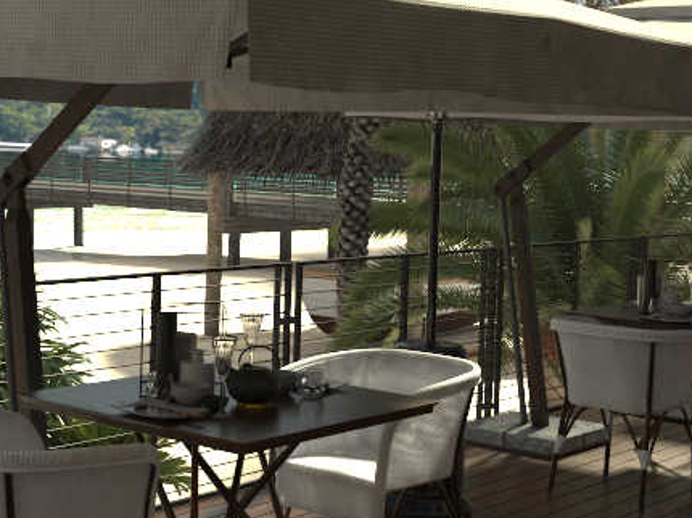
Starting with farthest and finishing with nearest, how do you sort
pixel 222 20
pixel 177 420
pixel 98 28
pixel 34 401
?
pixel 34 401
pixel 177 420
pixel 98 28
pixel 222 20

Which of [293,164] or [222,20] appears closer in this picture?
[222,20]

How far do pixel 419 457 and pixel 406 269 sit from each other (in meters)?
2.46

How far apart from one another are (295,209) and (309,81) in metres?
35.0

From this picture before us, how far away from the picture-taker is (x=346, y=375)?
5.26 m

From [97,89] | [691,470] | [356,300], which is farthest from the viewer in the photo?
[356,300]

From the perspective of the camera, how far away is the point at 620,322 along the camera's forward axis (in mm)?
6853

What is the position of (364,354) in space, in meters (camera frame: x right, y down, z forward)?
(0.07, 0.35, 5.30)

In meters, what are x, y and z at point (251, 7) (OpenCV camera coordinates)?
(-0.18, -0.48, 2.70)

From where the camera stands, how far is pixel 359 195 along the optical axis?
14.2 metres

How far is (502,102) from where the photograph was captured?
16.8 feet

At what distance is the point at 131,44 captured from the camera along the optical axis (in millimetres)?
2858

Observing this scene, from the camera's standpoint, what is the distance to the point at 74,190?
4307 centimetres

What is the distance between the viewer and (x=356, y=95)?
18.0 ft

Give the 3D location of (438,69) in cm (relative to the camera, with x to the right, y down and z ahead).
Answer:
(21, -43, 321)

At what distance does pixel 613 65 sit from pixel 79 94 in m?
1.80

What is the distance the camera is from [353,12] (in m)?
2.94

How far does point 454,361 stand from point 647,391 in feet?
4.79

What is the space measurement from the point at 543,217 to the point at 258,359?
10111 millimetres

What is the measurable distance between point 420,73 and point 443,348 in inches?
110

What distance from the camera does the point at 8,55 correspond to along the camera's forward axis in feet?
10.1

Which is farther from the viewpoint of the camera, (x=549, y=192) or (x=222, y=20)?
(x=549, y=192)

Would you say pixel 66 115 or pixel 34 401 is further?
pixel 66 115
